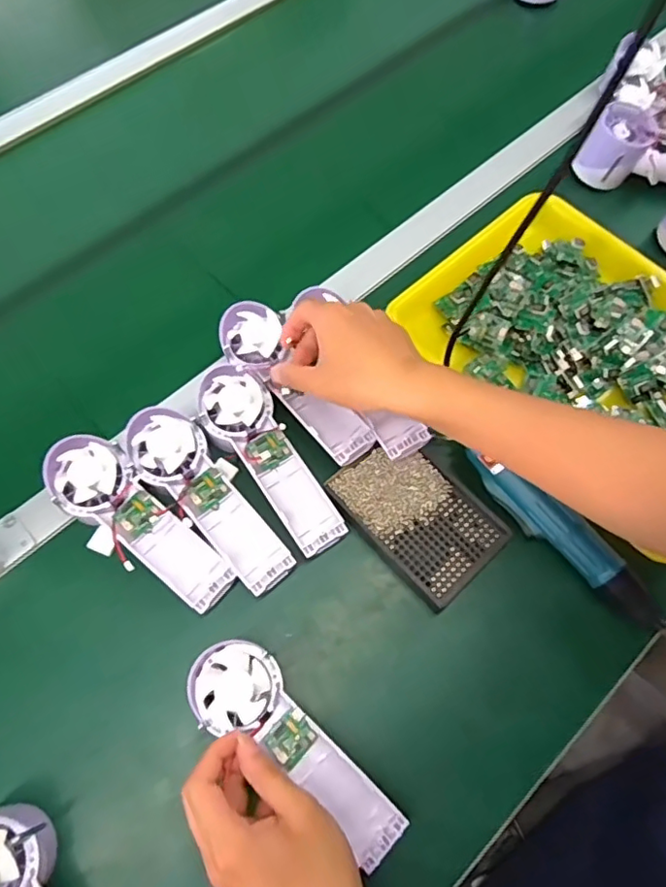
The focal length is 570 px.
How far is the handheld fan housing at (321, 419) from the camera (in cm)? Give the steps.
Opposite edges: (225, 310), (367, 452)
True span ≈ 17.7 cm
Apparent span = √((367 − 225)² + (452 − 310)²) = 201 px
Distance = focal length × true span ÷ apparent span = 570 × 17.7 ÷ 201 = 50.2 cm
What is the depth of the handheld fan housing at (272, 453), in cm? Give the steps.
Opposite edges: (209, 371), (332, 545)
True span ≈ 18.0 cm
Apparent span = √((332 − 209)² + (545 − 371)²) = 213 px
Distance = focal length × true span ÷ apparent span = 570 × 18.0 ÷ 213 = 48.2 cm
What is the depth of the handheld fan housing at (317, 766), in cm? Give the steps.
Opposite edges: (196, 658), (400, 838)
True span ≈ 18.9 cm
Apparent span = √((400 − 196)² + (838 − 658)²) = 272 px
Distance = focal length × true span ÷ apparent span = 570 × 18.9 ÷ 272 = 39.6 cm
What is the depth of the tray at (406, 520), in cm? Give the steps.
Opposite edges: (359, 459), (476, 575)
True span ≈ 13.9 cm
Apparent span = √((476 − 359)² + (575 − 459)²) = 165 px
Distance = focal length × true span ÷ apparent span = 570 × 13.9 ÷ 165 = 48.0 cm
